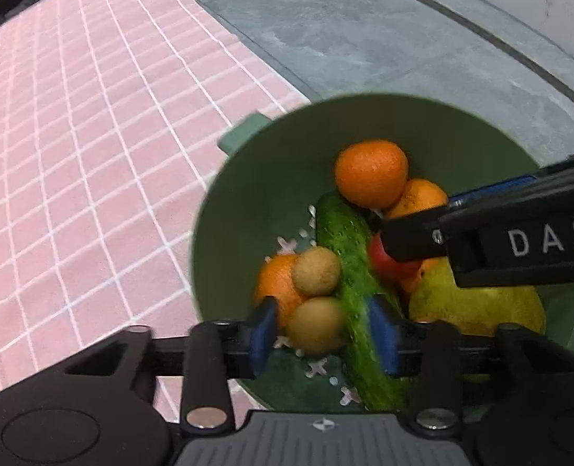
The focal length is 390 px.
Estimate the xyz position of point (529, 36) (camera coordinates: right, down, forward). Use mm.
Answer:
(817, -669, 1014)

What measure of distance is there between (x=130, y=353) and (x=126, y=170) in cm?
27.5

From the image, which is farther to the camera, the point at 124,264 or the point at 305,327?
the point at 124,264

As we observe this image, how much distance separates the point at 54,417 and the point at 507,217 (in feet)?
0.32

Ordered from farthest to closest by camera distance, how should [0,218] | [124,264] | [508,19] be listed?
[508,19], [0,218], [124,264]

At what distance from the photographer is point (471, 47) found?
3.265 feet

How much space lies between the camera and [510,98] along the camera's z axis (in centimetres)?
87.9

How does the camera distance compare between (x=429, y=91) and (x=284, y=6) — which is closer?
(x=429, y=91)

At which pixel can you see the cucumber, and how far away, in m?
(348,239), 0.216 m

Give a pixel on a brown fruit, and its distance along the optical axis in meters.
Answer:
(316, 325), 0.185 meters

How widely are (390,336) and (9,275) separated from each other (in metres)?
0.33

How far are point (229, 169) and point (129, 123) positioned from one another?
208mm

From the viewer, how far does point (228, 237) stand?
214 mm

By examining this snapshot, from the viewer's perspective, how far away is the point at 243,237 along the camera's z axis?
0.23 m

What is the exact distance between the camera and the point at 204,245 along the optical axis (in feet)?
0.64

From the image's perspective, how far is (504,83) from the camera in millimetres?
908

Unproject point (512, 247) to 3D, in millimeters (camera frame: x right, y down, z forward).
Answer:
(49, 4, 76)

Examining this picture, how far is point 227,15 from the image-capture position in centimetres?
120.2

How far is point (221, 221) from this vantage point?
8.23 inches
